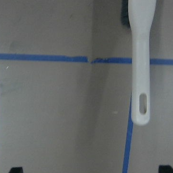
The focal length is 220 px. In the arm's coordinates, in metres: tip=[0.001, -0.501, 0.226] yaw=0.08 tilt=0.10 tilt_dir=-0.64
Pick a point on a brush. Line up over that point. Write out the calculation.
Brush: pixel (143, 47)
Where the gripper would land: (70, 103)
Gap right in the picture ≈ 0.095 m
Gap up in the picture ≈ 0.089 m
Picture right, in the arm's axes = (cos(yaw), sin(yaw)) = (cos(0.08), sin(0.08)) = (0.997, 0.080)
Picture up, in the arm's axes = (-sin(yaw), cos(yaw)) = (-0.080, 0.997)
Move = gap right * picture right + gap up * picture up = 0.095 * (0.997, 0.080) + 0.089 * (-0.080, 0.997) = (0.088, 0.096) m
Goal = tip + move = (0.001, -0.501) + (0.088, 0.096) = (0.089, -0.405) m
Length of the move = sqrt(0.088^2 + 0.096^2) = 0.130 m
Lined up before the move (within 0.02 m)? 0.130 >= 0.02, so no
